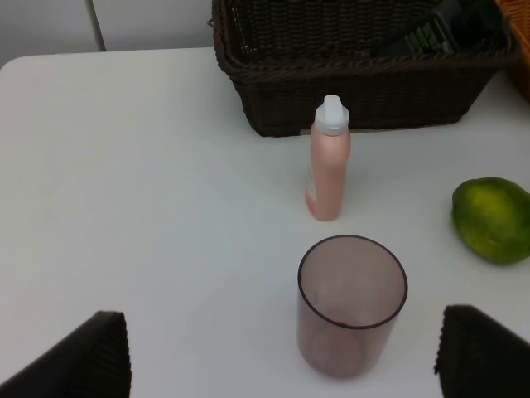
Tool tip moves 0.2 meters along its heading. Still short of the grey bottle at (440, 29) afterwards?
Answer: yes
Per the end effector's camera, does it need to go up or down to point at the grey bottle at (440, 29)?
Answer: up
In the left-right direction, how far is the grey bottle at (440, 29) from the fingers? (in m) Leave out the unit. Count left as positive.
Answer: -0.161
